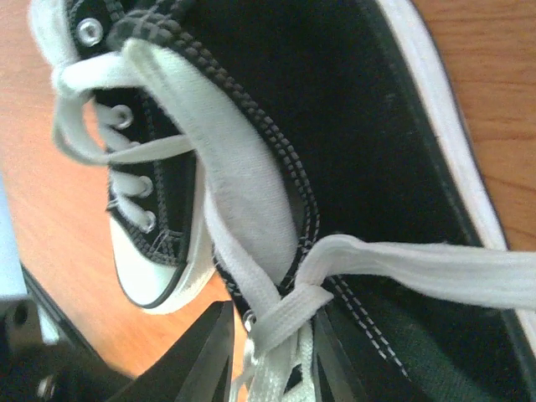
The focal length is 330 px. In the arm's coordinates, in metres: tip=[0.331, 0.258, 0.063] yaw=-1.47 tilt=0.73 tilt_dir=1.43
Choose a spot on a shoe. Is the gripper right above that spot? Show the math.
Shoe: at (350, 217)
Spot straight below the gripper: (272, 316)
Error right in the picture ≈ 0.009 m
Error up in the picture ≈ 0.026 m
Picture right, in the arm's axes = (cos(yaw), sin(yaw)) = (cos(-1.47), sin(-1.47)) = (0.101, -0.995)
Picture up, in the arm's axes = (-sin(yaw), cos(yaw)) = (0.995, 0.101)
Move = error right * picture right + error up * picture up = 0.009 * (0.101, -0.995) + 0.026 * (0.995, 0.101) = (0.027, -0.006) m
Target = tip + move = (0.331, 0.258) + (0.027, -0.006) = (0.358, 0.252) m
Length of the move = sqrt(0.027^2 + (-0.006)^2) = 0.028 m
Lined up (within 0.02 m)? 0.028 >= 0.02, so no
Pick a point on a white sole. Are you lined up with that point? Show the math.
White sole: at (406, 24)
Spot straight below the gripper: (272, 316)
Error right in the picture ≈ 0.018 m
Error up in the picture ≈ 0.080 m
Picture right, in the arm's axes = (cos(yaw), sin(yaw)) = (cos(-1.47), sin(-1.47)) = (0.101, -0.995)
Picture up, in the arm's axes = (-sin(yaw), cos(yaw)) = (0.995, 0.101)
Move = error right * picture right + error up * picture up = 0.018 * (0.101, -0.995) + 0.080 * (0.995, 0.101) = (0.081, -0.010) m
Target = tip + move = (0.331, 0.258) + (0.081, -0.010) = (0.412, 0.248) m
Length of the move = sqrt(0.081^2 + (-0.010)^2) = 0.082 m
Lined up (within 0.02 m)? 0.082 >= 0.02, so no
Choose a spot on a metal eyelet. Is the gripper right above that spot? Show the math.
Metal eyelet: at (90, 31)
Spot straight below the gripper: (272, 316)
Error right in the picture ≈ -0.097 m
Error up in the picture ≈ 0.088 m
Picture right, in the arm's axes = (cos(yaw), sin(yaw)) = (cos(-1.47), sin(-1.47)) = (0.101, -0.995)
Picture up, in the arm's axes = (-sin(yaw), cos(yaw)) = (0.995, 0.101)
Move = error right * picture right + error up * picture up = -0.097 * (0.101, -0.995) + 0.088 * (0.995, 0.101) = (0.078, 0.105) m
Target = tip + move = (0.331, 0.258) + (0.078, 0.105) = (0.409, 0.363) m
Length of the move = sqrt(0.078^2 + 0.105^2) = 0.131 m
Lined up (within 0.02 m)? 0.131 >= 0.02, so no
